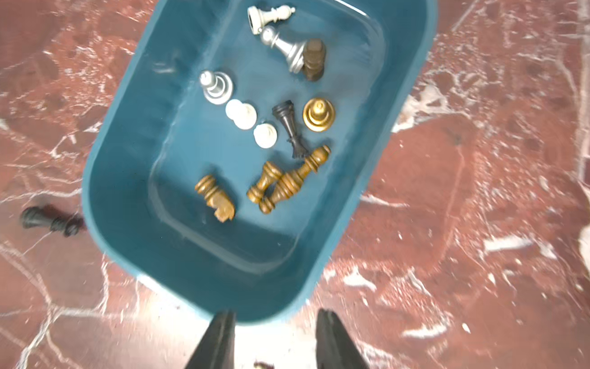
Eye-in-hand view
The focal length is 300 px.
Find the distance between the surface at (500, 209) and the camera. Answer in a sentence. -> The camera's distance to the surface at (500, 209) comes out to 24.6cm.
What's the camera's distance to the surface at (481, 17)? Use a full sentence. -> The distance from the camera to the surface at (481, 17) is 23.7cm.
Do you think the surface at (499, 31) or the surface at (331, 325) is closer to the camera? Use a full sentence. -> Of the surface at (331, 325) and the surface at (499, 31), the one nearer the lens is the surface at (331, 325).
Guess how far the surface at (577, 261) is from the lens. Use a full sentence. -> Judging by eye, the surface at (577, 261) is 24.5cm from the camera.
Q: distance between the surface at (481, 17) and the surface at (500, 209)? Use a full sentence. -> The straight-line distance between the surface at (481, 17) and the surface at (500, 209) is 13.9cm.
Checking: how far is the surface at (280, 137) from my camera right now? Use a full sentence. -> Along the camera's viewing axis, the surface at (280, 137) is 24.7cm out.
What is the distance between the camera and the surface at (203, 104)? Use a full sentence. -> Seen from the camera, the surface at (203, 104) lies at a depth of 24.8cm.
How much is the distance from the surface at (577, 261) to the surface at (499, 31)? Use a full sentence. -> The estimated distance from the surface at (499, 31) to the surface at (577, 261) is 16.9cm.
